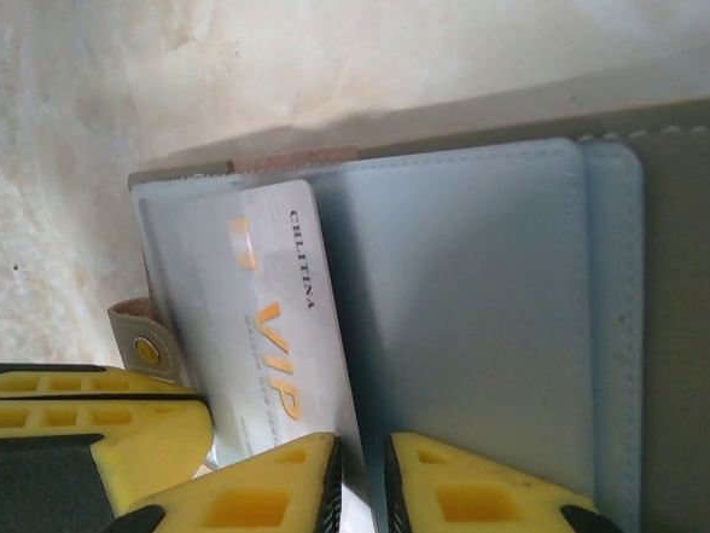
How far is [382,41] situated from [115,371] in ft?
0.421

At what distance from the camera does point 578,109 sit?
63mm

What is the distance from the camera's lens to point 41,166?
0.220 m

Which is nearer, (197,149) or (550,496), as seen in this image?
(550,496)

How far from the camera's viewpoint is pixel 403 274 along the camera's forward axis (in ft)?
0.262

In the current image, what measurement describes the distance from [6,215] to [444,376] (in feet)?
1.017

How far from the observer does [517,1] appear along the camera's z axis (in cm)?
6.5

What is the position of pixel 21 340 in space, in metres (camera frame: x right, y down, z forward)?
(-0.245, 0.054, 0.346)

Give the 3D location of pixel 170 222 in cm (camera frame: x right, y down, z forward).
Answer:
(-5.0, -1.2, 12.9)

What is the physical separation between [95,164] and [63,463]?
0.112 m

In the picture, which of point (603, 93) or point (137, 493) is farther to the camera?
point (137, 493)

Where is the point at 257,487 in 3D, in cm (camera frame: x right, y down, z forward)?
(-1.4, 3.3, 7.0)

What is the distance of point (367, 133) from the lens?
3.48 inches

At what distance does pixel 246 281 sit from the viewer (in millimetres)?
105

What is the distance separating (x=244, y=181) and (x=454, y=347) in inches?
2.28

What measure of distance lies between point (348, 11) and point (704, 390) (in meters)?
0.081

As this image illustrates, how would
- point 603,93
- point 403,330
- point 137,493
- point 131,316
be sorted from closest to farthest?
point 603,93 < point 403,330 < point 137,493 < point 131,316

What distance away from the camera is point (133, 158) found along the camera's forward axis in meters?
0.156

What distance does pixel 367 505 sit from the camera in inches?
3.71

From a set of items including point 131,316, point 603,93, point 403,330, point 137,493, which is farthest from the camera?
point 131,316

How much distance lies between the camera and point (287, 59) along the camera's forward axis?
98 mm

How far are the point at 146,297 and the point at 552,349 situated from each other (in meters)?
0.143

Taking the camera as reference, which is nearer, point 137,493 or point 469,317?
point 469,317
